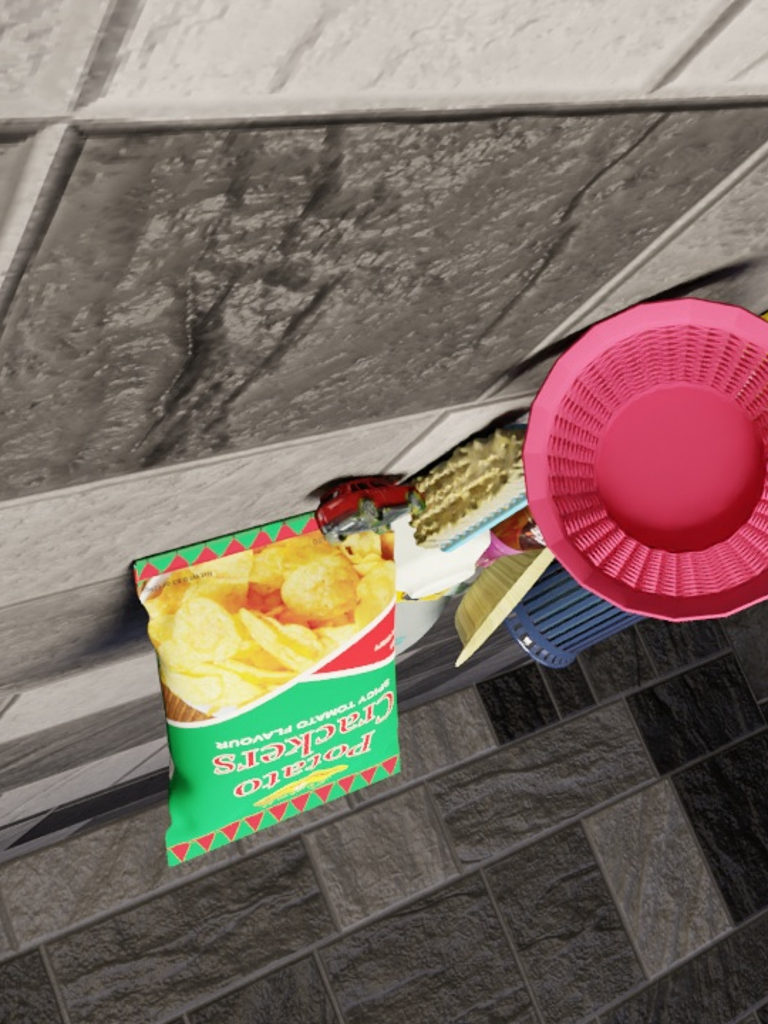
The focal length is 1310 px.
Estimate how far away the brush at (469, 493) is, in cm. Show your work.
Edge pixels: (522, 421), (418, 545)
Real size across the view ≈ 11.3 cm
Size in the image = √((522 - 418)² + (545 - 421)²) = 162 px
Depth = focal length × real size / size in the image = 1310 × 11.3 / 162 = 91.4 cm
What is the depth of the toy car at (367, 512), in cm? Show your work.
Edge pixels: (314, 517), (416, 492)
Real size across the view ≈ 7.1 cm
Size in the image = √((416 - 314)² + (517 - 492)²) = 105 px
Depth = focal length × real size / size in the image = 1310 × 7.1 / 105 = 88.6 cm
